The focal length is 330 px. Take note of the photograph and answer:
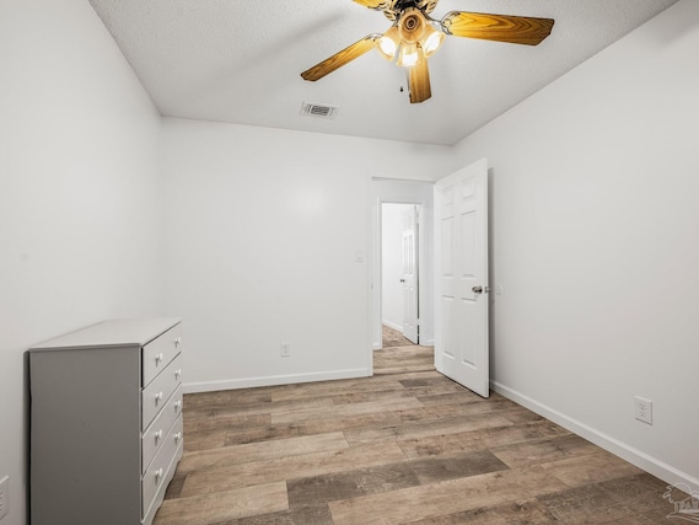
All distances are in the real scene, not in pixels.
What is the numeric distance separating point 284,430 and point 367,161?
2650 mm

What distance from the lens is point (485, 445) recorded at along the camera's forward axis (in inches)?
85.0

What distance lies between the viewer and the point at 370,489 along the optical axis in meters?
1.72

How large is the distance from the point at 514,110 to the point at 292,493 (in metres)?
3.28

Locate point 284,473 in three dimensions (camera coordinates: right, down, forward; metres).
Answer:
(-0.37, 1.19, 1.84)

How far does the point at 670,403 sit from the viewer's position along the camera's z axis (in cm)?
183

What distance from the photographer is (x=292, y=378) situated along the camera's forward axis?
10.7 feet

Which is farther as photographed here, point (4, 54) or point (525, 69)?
point (525, 69)

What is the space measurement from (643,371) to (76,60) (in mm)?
3470

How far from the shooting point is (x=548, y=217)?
8.49 ft

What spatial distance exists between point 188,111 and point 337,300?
2.24 meters

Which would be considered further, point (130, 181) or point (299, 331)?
point (299, 331)

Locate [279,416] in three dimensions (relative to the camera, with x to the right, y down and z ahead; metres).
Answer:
(-0.55, 1.20, 2.55)

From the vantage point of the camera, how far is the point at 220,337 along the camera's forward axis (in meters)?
3.09

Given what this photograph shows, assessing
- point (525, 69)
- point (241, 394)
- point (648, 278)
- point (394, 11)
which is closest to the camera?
point (394, 11)

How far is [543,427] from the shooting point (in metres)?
2.42

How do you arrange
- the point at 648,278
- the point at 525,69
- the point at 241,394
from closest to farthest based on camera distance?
1. the point at 648,278
2. the point at 525,69
3. the point at 241,394

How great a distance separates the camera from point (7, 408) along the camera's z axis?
1.15 meters

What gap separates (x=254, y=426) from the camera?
239 centimetres

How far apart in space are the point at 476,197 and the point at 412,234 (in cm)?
222

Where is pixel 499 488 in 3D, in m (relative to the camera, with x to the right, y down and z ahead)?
(0.78, 1.18, 1.75)

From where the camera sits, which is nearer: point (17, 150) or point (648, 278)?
point (17, 150)

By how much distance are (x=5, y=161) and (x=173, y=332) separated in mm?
1032
